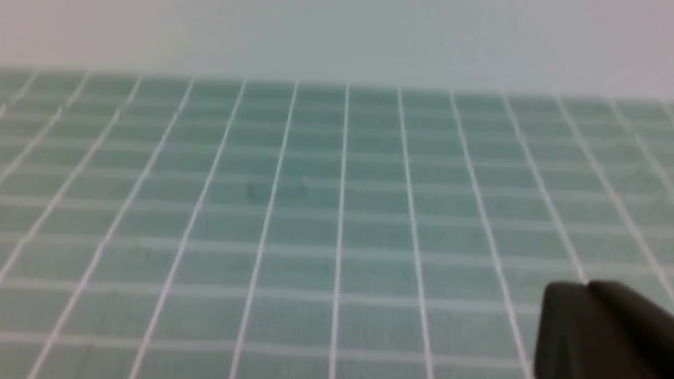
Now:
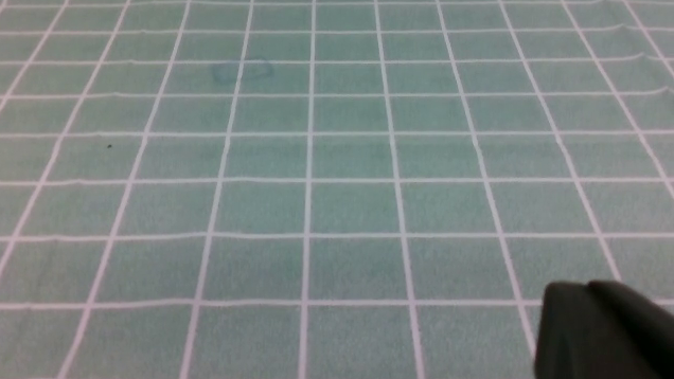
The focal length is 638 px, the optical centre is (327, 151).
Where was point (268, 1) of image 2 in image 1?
[303, 126]
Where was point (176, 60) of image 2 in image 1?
[214, 177]
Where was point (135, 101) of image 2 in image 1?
[174, 212]
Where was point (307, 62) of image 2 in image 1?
[338, 184]
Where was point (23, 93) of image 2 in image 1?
[69, 201]
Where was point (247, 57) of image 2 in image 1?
[281, 177]
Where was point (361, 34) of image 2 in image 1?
[390, 160]
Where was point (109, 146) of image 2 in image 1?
[147, 255]
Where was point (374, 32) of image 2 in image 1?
[402, 158]
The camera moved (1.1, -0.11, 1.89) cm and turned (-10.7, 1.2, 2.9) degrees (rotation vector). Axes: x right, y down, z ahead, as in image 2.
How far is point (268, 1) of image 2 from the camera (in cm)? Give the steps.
Same point in image 1: (303, 126)
Lens distortion: small
Without the rotation = (303, 126) rotated by (10.7, -1.2, -2.9) degrees = (284, 6)
Parallax in x = 284 − 268 = 16 px
Pixels from centre = 284 − 327 = -43 px
Depth = (focal length × move right − pixels from centre × move ahead) ÷ parallax = (638 × 1.1 − (-43) × 1.89) ÷ 16 = (701.8 − (-81.27)) ÷ 16 = 783.07 ÷ 16 = 48.9 cm
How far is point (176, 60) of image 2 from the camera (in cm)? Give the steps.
Same point in image 1: (214, 177)
Lens distortion: small
Without the rotation = (214, 177) rotated by (10.7, -1.2, -2.9) degrees = (197, 63)
Parallax in x = 197 − 176 = 21 px
Pixels from centre = 197 − 327 = -130 px
Depth = (focal length × move right − pixels from centre × move ahead) ÷ parallax = (638 × 1.1 − (-130) × 1.89) ÷ 21 = (701.8 − (-245.7)) ÷ 21 = 947.5 ÷ 21 = 45.1 cm
